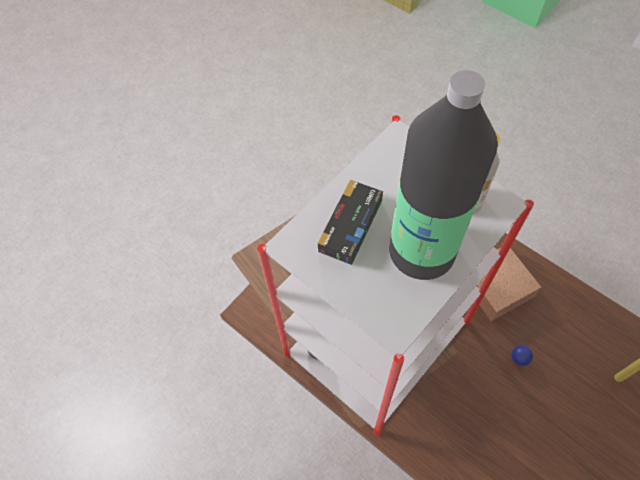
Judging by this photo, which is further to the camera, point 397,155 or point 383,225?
point 397,155

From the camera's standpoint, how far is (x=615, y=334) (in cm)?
119.6

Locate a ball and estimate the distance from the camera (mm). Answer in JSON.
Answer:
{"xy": [522, 355], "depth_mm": 1142}

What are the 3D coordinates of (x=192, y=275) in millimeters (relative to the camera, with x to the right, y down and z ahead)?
(-420, 117, 1965)

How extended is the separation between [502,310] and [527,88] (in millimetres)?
1406

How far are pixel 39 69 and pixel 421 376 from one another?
2.074 metres

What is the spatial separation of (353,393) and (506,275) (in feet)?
1.277

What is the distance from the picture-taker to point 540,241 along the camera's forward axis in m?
1.990

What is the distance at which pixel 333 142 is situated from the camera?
2209 mm

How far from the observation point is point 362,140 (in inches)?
86.99

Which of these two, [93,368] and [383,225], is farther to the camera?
[93,368]

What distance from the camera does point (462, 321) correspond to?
1211 millimetres

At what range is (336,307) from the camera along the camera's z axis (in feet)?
2.465

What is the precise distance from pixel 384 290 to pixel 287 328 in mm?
339

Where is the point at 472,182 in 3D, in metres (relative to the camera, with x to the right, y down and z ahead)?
(0.147, -0.055, 0.576)

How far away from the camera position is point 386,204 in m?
0.821

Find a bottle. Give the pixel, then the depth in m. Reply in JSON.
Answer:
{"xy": [442, 179], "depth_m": 0.568}

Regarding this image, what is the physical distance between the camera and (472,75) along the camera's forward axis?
0.517 m

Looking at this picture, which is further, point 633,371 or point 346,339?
point 633,371
